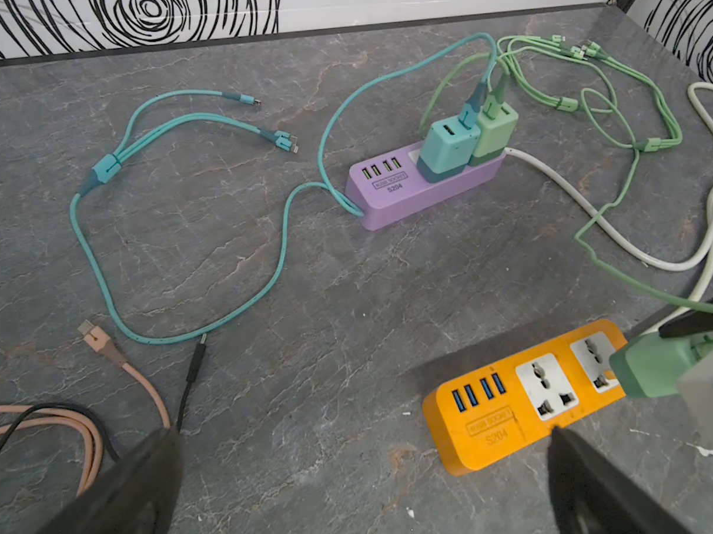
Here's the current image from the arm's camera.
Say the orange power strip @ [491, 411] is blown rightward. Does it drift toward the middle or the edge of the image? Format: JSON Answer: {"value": "the edge"}
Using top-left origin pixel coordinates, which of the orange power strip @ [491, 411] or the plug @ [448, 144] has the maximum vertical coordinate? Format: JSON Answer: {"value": "the orange power strip"}
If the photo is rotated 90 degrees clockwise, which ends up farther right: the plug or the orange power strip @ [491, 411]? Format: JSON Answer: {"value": "the plug"}
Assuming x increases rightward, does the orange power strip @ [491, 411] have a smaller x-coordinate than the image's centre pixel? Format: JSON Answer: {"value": "no"}
